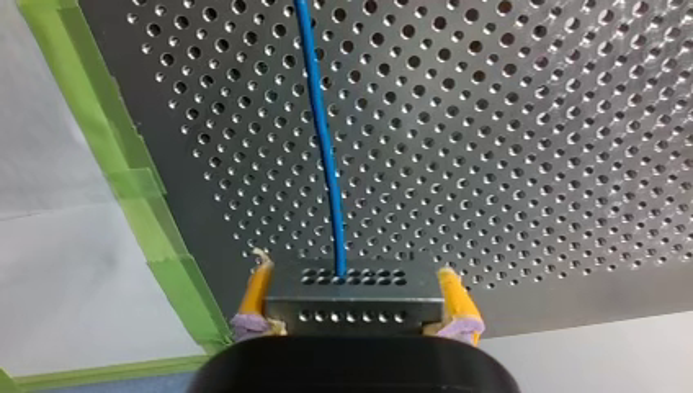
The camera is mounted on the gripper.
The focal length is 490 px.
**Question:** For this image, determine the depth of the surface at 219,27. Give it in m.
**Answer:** 0.318 meters

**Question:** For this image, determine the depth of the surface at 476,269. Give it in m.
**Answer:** 0.425 meters

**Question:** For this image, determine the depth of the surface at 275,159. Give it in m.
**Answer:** 0.372 meters

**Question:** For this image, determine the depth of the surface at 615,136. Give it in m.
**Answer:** 0.350 meters

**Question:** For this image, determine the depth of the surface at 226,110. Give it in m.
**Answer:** 0.351 meters

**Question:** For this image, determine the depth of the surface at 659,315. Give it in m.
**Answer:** 0.447 meters

